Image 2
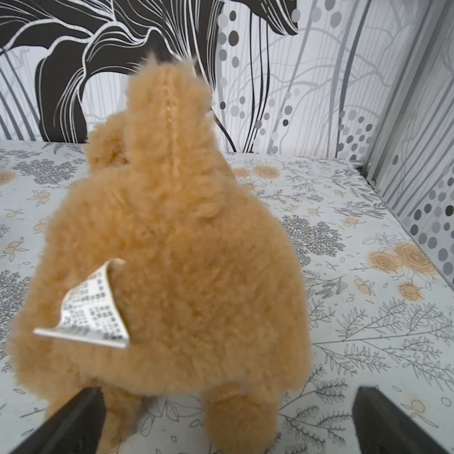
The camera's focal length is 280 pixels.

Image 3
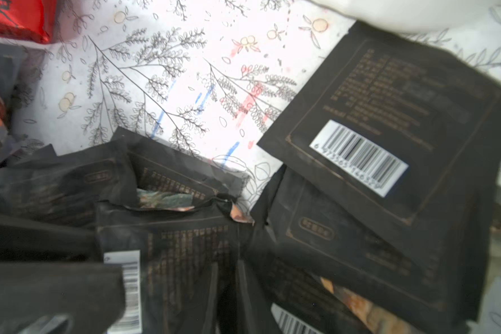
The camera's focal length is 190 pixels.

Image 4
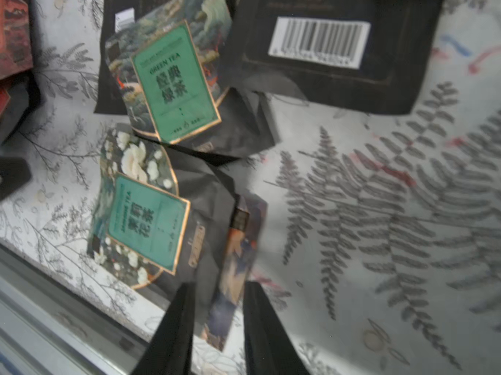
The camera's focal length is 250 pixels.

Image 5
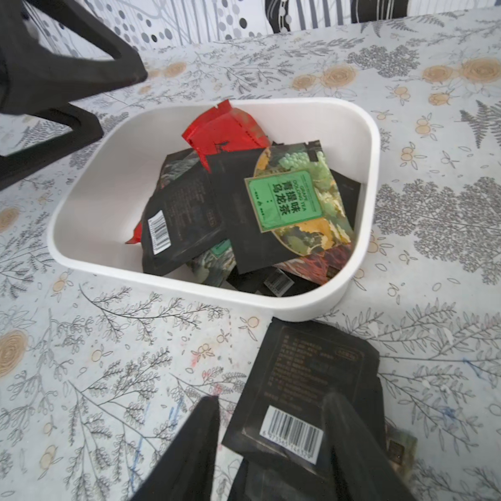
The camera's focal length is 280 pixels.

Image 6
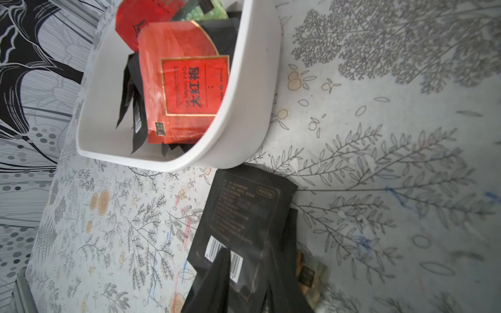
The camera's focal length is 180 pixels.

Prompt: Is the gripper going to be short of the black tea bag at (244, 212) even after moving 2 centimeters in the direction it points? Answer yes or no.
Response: yes

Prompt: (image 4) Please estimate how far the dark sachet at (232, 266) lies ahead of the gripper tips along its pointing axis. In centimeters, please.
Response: 2.5 centimeters

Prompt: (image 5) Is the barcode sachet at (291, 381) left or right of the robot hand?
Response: right

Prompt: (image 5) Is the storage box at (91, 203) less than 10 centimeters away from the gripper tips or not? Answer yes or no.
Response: no

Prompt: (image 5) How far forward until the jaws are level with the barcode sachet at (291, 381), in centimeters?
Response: 6.5 centimeters

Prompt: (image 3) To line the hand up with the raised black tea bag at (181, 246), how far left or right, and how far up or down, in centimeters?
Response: left: 2.3 centimeters / up: 1.1 centimeters

